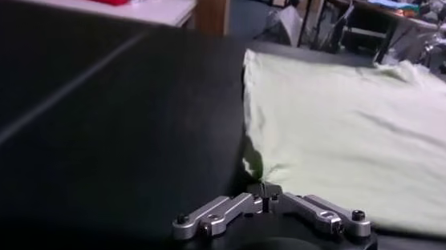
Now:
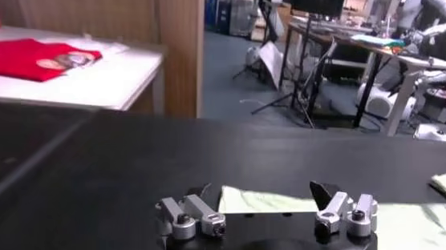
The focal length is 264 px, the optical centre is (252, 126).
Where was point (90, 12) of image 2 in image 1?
out of view
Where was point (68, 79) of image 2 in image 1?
[132, 6]
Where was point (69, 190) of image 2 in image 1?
[156, 55]
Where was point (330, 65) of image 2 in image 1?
[349, 33]
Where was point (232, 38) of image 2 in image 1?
[253, 2]
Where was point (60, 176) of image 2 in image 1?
[149, 50]
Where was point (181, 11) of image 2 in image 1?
out of view
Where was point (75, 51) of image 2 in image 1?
out of view
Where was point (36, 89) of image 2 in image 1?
[114, 9]
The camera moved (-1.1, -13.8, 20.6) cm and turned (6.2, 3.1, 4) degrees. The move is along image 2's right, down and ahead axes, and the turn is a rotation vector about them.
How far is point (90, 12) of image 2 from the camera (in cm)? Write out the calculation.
In image 1: out of view, so can't triangulate
Estimated depth ~ 107.2 cm
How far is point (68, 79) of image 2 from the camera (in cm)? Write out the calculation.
In image 1: (132, 6)
Lens distortion: small
Without the rotation = (132, 6) rotated by (-6.2, -3.1, -4) degrees = (113, 45)
Parallax in x = 113 - 68 = 45 px
Pixels from centre = 113 - 252 = -139 px
Depth = (focal length * move right - pixels from centre * move ahead) / parallax = (264 * (-1.1) - (-139) * 20.6) / 45 = (-290.4 - (-2863.4)) / 45 = 2573 / 45 = 57.2 cm
